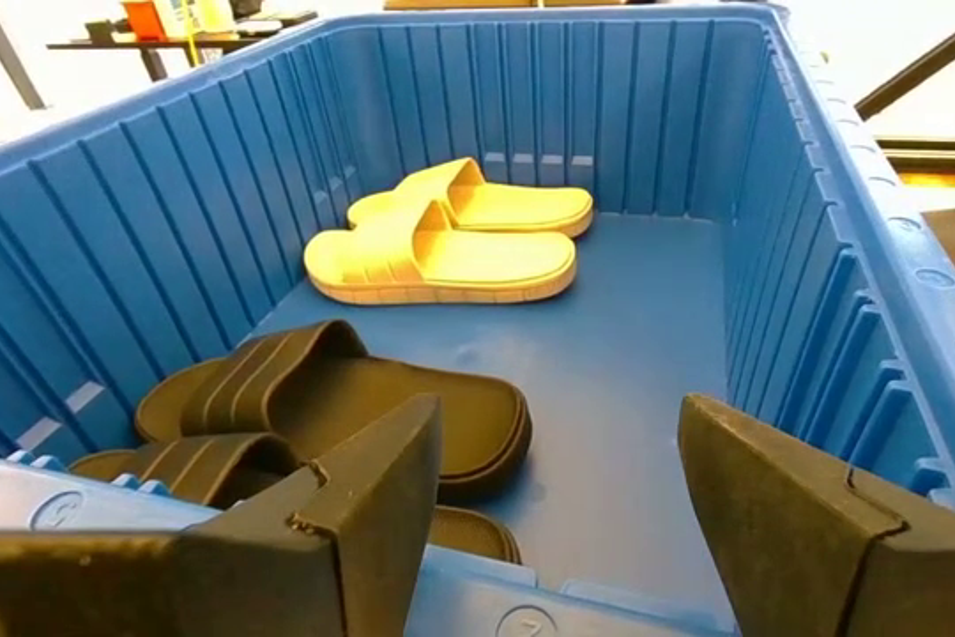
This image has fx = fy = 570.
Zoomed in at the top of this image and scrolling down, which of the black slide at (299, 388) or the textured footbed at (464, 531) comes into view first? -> The black slide
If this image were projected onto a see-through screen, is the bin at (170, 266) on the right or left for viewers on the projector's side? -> Left
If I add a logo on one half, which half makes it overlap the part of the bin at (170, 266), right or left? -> Left
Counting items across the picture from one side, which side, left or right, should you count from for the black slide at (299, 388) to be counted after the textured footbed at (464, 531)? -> Right
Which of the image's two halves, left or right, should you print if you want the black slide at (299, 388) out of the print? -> Right
